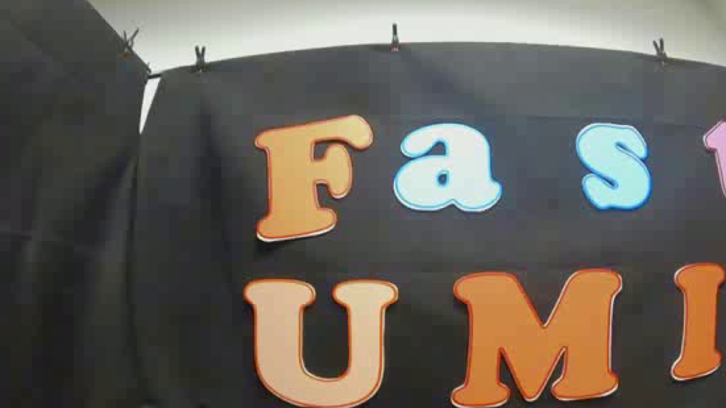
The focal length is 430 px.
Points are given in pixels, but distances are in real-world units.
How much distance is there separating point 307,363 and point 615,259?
0.728 metres

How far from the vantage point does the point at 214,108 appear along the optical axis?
1.124 meters

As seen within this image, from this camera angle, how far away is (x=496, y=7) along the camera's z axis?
6.726 feet

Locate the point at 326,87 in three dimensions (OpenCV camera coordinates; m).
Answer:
(-0.100, -0.361, 1.103)

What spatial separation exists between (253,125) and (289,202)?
0.923ft

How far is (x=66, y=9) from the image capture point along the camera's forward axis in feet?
2.146

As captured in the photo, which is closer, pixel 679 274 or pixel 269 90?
pixel 679 274

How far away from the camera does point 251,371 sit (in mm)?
853

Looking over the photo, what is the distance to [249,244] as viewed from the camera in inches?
37.79

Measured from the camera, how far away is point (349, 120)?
1047 millimetres

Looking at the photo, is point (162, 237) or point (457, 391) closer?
point (457, 391)

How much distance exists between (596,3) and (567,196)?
2.022m

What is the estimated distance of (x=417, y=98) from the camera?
1.047 meters

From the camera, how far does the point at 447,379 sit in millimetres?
770

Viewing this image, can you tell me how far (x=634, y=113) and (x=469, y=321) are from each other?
2.473 ft

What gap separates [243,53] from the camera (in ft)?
4.038

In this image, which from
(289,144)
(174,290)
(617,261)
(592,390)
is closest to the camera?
(592,390)

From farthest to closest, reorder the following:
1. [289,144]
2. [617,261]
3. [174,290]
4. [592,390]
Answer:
1. [289,144]
2. [174,290]
3. [617,261]
4. [592,390]

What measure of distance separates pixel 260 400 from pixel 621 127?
1150mm

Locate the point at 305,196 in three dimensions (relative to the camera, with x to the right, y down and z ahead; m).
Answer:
(-0.136, -0.020, 0.981)

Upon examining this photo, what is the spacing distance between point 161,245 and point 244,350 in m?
0.353

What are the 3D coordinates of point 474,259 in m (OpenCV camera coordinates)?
(0.238, 0.133, 0.863)

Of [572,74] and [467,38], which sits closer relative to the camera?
[572,74]
